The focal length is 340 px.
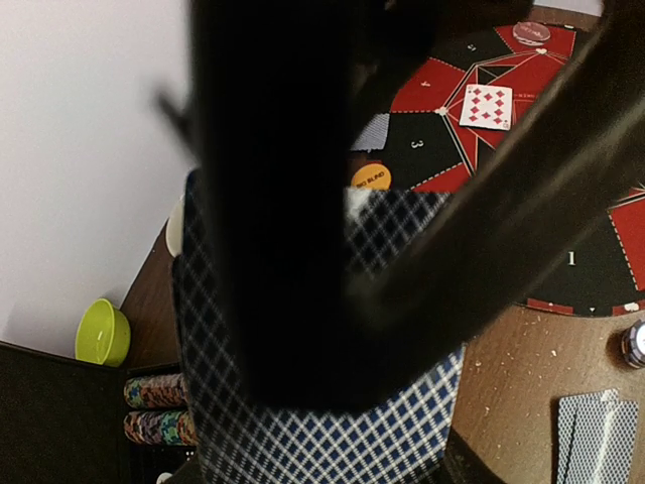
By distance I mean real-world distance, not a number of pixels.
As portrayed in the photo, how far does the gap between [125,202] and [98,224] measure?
5.5 cm

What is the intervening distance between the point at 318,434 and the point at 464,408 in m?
0.237

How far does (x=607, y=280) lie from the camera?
0.785 feet

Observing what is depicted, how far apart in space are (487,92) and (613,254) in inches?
10.14

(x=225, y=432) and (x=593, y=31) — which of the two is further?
(x=593, y=31)

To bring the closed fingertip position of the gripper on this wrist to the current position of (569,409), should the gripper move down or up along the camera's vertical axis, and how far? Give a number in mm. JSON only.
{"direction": "down", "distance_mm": 77}

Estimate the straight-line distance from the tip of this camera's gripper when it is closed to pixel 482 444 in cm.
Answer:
21.3

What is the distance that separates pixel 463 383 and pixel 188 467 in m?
0.255

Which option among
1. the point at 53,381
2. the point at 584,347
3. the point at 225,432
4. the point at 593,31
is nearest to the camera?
the point at 225,432

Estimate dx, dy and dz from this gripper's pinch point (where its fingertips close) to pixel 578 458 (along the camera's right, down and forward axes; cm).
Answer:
(19.9, 11.5, 9.5)

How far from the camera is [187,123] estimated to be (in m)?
0.489

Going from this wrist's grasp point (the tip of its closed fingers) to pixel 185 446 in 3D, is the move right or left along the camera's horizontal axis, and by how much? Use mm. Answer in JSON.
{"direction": "left", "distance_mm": 161}

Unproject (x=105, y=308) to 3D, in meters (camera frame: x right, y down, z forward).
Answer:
(-0.341, 0.084, 0.427)

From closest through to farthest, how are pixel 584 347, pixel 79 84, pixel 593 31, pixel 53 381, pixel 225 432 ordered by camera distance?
pixel 225 432, pixel 584 347, pixel 53 381, pixel 79 84, pixel 593 31

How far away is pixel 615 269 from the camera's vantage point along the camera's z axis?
9.41 inches

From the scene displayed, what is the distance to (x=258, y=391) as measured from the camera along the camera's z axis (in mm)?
61

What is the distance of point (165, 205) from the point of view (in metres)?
0.502

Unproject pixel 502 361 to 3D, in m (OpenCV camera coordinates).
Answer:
(0.145, 0.093, 0.254)

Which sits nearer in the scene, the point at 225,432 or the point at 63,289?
the point at 225,432

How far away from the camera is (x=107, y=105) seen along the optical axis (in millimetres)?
376

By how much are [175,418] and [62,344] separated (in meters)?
0.285

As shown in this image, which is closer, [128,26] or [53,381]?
[53,381]

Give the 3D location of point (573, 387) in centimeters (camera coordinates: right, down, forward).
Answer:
(20.3, 11.4, 21.9)

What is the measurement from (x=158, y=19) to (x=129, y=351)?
1.629 feet

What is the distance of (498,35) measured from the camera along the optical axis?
1.382 feet

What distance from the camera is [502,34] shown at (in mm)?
419

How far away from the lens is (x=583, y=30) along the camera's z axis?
1.199ft
